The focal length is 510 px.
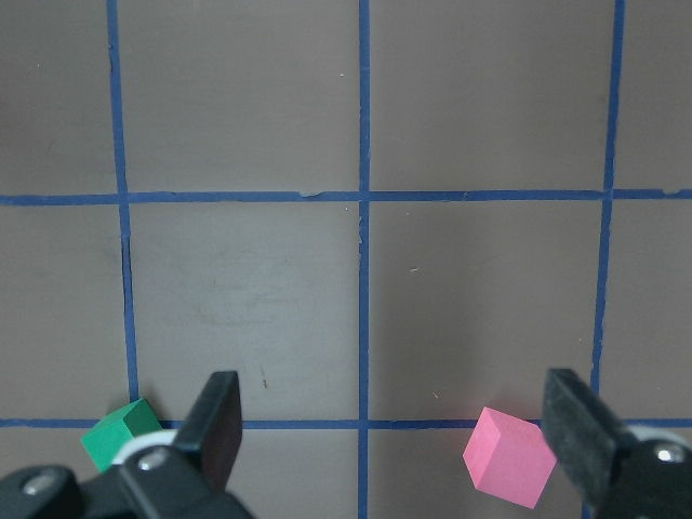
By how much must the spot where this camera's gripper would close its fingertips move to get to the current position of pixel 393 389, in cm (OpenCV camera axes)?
(2.7, 9.7, 35.9)

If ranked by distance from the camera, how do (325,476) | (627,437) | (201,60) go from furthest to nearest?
(325,476)
(201,60)
(627,437)

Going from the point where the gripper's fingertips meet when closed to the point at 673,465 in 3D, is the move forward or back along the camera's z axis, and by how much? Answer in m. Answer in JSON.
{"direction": "back", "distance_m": 0.066}

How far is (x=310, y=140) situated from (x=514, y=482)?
37.3cm

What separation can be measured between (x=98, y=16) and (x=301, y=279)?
0.310 metres

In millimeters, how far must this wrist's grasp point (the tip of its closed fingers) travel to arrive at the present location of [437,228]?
350

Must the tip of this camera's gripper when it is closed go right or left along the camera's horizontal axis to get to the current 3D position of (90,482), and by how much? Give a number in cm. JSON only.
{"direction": "left", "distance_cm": 6.5}

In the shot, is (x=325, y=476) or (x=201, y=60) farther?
(x=325, y=476)

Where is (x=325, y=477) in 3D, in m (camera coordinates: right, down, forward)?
(-0.031, 0.231, 0.532)

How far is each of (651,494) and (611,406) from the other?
49.9cm

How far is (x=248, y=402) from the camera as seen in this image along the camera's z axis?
521 millimetres

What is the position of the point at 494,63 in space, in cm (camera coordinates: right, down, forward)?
(13.1, -18.3, 47.4)

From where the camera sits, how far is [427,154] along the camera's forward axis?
48.6cm

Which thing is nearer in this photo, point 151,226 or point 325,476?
point 151,226

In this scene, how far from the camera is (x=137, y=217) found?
19.51 inches

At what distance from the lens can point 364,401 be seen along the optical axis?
0.520m

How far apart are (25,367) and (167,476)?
1.725 feet

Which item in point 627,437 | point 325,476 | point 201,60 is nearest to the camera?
point 627,437

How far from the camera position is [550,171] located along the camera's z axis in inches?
19.21

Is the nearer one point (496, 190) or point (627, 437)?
point (627, 437)

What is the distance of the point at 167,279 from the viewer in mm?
504

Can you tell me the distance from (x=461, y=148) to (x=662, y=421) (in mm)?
352

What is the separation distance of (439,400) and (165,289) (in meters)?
0.299

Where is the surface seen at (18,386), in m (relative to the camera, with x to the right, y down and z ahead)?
(-0.347, 0.133, 0.520)

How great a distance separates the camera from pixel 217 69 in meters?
0.476

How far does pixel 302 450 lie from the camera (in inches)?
20.78

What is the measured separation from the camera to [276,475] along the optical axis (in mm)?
532
